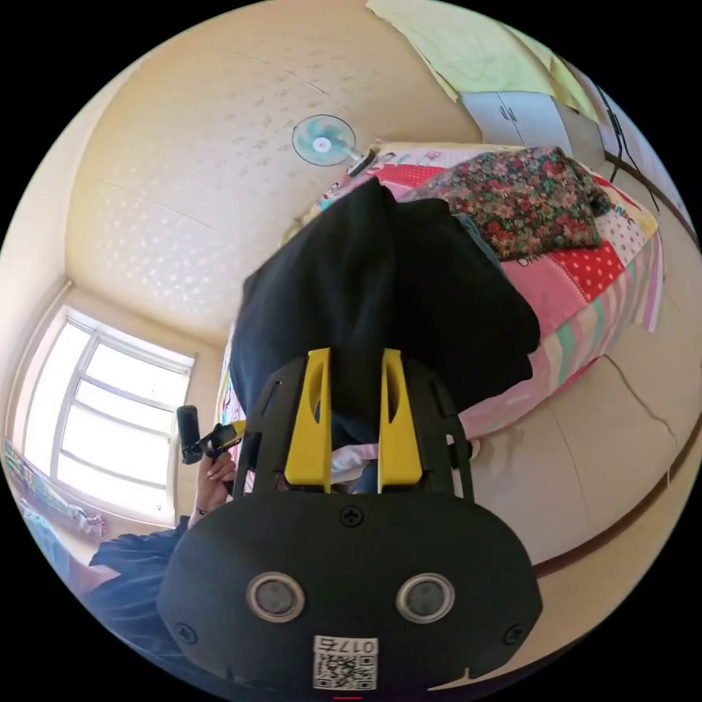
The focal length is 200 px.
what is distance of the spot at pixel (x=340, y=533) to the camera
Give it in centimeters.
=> Somewhere near 3.9 cm.
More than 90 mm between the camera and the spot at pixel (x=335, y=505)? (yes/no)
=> No
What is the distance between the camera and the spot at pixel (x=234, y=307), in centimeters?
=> Around 211.2 cm.
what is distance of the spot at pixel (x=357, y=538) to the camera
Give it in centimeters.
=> The camera is 3.7 cm from the spot at pixel (x=357, y=538).
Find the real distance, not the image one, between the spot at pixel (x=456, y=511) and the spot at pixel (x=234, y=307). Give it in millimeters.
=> Straight line: 2543 mm.
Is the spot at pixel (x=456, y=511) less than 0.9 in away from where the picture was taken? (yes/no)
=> No
